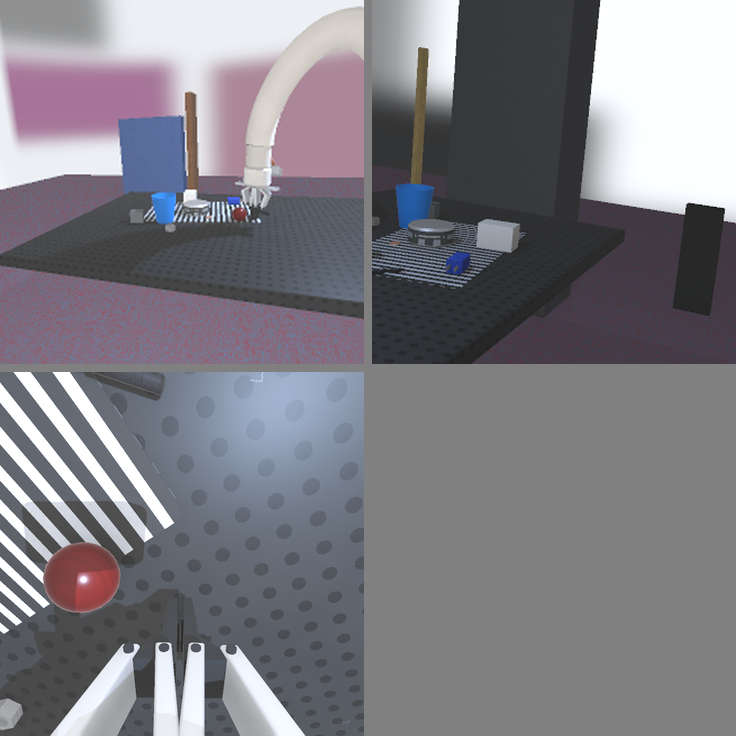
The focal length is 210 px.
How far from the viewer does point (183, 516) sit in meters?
0.14

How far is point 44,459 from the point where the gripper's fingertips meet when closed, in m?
0.12

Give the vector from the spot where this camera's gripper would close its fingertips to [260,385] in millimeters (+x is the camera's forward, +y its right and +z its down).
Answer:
(-27, 41, -124)

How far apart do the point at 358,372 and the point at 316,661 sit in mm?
196

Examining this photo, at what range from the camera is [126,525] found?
14.0cm

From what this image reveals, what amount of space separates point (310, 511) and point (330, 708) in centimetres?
19.6

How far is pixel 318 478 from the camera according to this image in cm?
12.4

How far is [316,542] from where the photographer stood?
13.9 cm

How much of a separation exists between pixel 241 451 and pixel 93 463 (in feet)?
0.28

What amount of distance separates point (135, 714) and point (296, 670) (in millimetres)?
164

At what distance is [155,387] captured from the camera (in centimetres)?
10.4

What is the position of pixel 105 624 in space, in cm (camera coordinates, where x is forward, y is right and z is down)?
(17.5, -6.3, 5.8)

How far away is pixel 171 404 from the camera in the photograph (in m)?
0.11

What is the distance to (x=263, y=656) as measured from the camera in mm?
180

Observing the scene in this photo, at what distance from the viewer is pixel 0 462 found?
128 millimetres

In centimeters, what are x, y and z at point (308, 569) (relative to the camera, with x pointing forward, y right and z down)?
(14.7, 8.7, 1.1)

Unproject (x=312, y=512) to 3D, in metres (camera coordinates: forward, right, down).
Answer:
(0.132, 0.081, -0.026)

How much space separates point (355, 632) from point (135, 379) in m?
0.22

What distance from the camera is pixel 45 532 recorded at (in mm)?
145

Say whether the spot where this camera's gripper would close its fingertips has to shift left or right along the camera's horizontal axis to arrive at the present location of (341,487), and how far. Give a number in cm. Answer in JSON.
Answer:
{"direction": "right", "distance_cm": 9.5}

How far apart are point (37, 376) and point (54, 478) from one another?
0.05 meters
